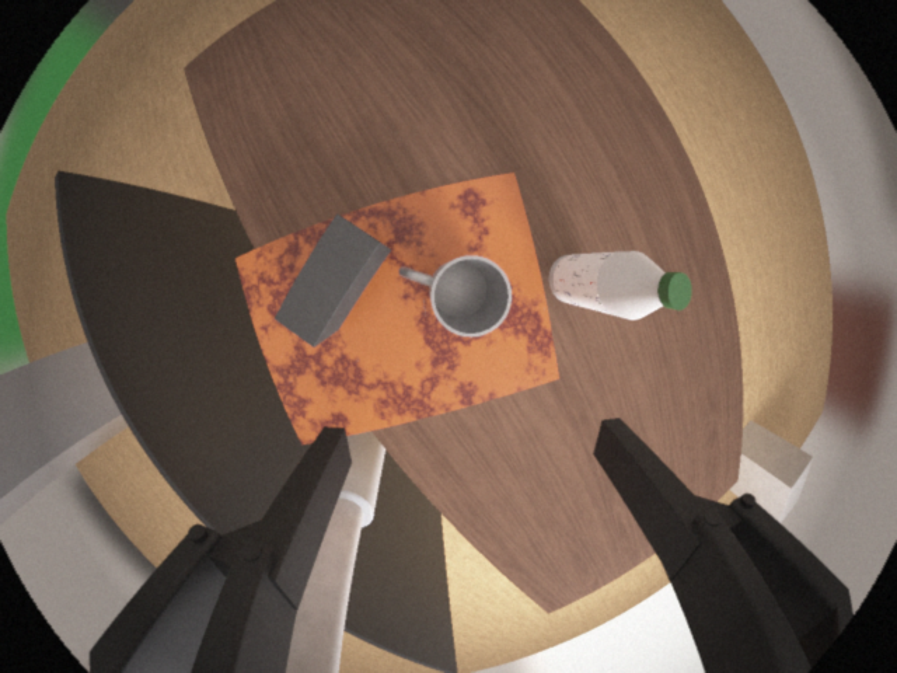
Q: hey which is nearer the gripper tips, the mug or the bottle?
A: the bottle
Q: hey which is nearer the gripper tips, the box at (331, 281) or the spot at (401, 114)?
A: the box
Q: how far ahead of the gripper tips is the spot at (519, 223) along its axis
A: 12.3in
